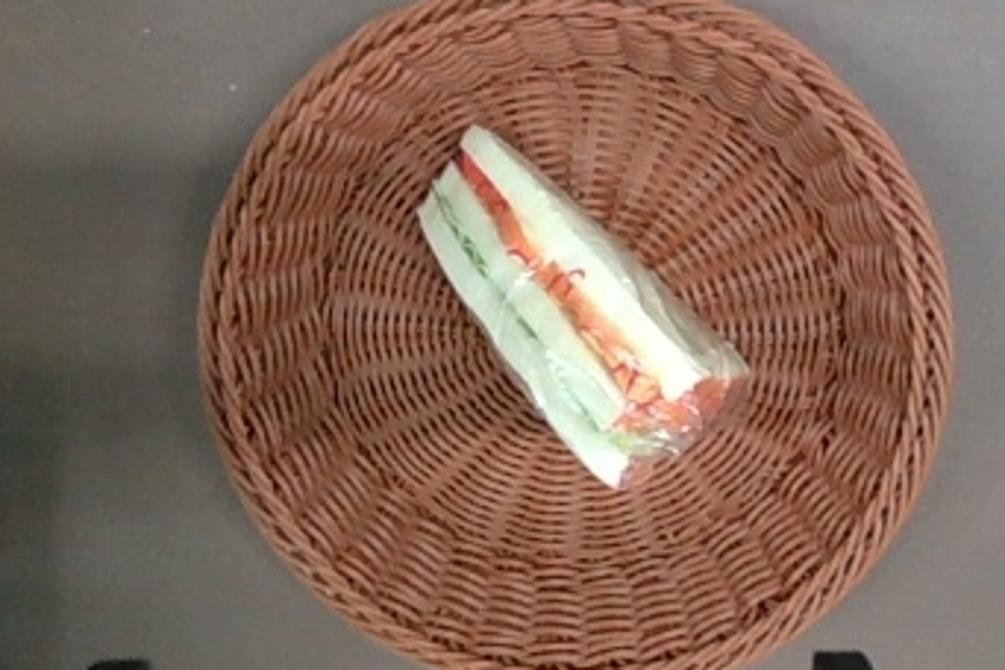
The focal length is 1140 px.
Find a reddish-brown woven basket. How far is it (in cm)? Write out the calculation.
Position in the image: (395, 465)
Opposite edges: (201, 335), (950, 335)
Size in the image = 950 − 201 = 749 px
Actual size ≈ 29.1 cm
Distance = focal length × actual size ÷ size in the image = 1140 × 29.1 ÷ 749 = 44.3 cm
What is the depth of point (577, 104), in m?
0.465
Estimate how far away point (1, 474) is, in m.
0.509
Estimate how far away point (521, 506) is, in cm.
49.6
